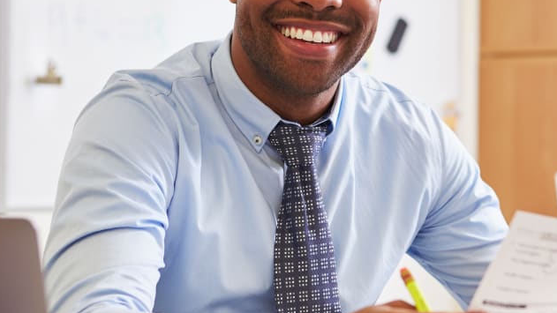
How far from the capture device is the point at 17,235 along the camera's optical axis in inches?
29.8

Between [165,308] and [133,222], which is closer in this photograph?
[133,222]

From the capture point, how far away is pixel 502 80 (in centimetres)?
359

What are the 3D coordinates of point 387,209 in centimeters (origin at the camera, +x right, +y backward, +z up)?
(15, -150, -7)

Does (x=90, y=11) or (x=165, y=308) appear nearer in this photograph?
(x=165, y=308)

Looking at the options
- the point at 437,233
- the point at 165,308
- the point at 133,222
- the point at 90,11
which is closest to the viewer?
the point at 133,222

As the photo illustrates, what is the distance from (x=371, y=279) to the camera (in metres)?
1.46

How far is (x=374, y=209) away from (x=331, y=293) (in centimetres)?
20

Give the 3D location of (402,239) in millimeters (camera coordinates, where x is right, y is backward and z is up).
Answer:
(174, -1531, -117)

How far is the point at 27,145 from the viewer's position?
2.48 m

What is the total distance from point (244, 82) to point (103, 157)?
31 centimetres

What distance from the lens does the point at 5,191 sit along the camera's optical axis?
2445mm

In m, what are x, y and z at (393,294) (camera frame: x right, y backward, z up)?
(0.34, -3.18, -0.41)

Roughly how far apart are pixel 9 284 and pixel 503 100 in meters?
2.99

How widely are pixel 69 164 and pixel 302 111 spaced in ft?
1.20

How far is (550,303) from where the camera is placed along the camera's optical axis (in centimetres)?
83

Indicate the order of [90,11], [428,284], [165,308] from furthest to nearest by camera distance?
1. [428,284]
2. [90,11]
3. [165,308]

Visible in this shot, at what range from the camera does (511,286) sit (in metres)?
0.79

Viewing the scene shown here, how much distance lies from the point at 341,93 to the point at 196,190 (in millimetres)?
291

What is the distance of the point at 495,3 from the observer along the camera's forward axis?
361 centimetres

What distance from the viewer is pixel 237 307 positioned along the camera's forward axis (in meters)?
1.36

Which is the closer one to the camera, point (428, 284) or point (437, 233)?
point (437, 233)

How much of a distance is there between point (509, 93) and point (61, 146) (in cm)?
164
